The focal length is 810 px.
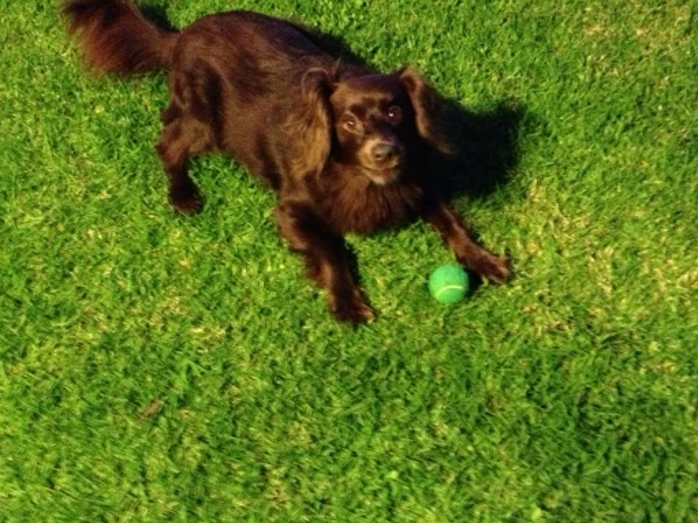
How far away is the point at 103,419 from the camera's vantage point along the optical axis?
2785mm

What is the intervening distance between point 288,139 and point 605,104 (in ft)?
4.67

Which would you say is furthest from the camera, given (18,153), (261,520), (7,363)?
(18,153)

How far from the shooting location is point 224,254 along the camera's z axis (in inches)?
125

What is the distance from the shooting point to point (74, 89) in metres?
3.80

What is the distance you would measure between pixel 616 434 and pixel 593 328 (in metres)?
0.42

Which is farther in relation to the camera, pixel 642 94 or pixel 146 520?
pixel 642 94

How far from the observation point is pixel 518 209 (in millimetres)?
3157

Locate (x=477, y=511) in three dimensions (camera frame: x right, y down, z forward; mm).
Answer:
(391, 760, 2435)

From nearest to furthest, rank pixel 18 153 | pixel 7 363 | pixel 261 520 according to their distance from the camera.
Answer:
pixel 261 520 → pixel 7 363 → pixel 18 153

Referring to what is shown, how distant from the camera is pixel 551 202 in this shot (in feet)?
10.4

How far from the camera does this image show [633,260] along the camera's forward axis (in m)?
2.96

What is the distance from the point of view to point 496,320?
2863 mm

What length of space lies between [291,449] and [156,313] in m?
0.79

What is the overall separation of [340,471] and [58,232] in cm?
159

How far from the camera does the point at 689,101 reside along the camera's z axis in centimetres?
341

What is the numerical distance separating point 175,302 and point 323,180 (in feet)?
2.38

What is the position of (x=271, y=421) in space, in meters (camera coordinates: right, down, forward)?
(-0.26, 0.54, 2.72)

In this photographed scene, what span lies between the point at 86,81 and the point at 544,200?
217 centimetres

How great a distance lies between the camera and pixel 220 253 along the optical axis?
3193mm

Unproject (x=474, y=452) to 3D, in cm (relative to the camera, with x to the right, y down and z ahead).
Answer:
(40, 61, 255)

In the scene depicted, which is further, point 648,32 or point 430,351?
point 648,32
